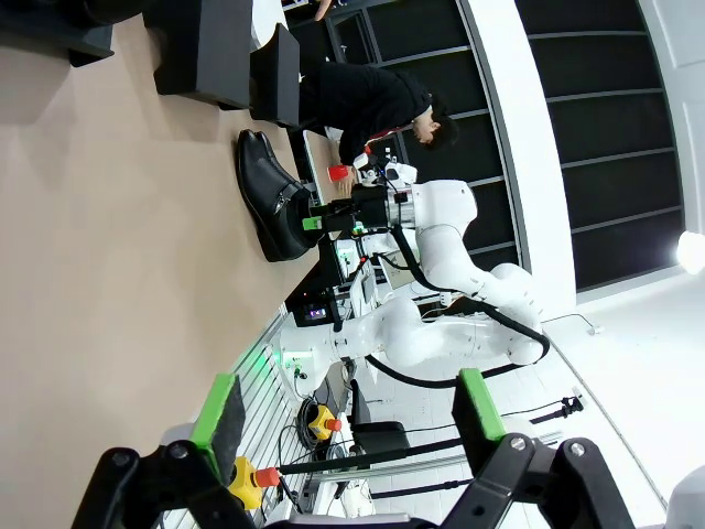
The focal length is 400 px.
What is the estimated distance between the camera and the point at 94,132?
34.0 cm

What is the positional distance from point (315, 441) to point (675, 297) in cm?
466.7

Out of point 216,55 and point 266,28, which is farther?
point 266,28

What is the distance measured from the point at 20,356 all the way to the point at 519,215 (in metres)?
4.68

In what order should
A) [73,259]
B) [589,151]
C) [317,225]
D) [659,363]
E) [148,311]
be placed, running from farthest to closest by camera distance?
[589,151], [659,363], [317,225], [148,311], [73,259]

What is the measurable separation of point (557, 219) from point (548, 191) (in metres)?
0.36

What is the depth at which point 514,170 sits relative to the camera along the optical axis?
411.8cm

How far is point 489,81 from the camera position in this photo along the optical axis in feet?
12.87

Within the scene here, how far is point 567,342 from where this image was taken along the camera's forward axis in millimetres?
3782

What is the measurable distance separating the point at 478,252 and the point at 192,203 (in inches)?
177.97

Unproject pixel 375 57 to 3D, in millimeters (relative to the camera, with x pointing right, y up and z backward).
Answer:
(266, 2459, -4175)

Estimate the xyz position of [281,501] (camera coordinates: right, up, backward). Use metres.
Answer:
(-0.151, -0.495, -0.748)

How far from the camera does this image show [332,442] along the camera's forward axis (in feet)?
3.90

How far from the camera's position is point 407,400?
374.8cm

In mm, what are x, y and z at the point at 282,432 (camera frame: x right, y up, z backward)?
(-180, -419, -966)

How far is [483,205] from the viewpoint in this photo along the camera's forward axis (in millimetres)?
4518

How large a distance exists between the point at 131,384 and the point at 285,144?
2.969 ft

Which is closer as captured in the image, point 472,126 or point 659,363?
point 659,363

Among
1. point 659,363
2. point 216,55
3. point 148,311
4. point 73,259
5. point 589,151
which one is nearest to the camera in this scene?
point 73,259

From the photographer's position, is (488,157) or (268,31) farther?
(488,157)

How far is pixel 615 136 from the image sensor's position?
3.77 meters

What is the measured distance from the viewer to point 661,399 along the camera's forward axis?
243.3 centimetres

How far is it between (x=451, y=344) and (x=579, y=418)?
254.1 cm
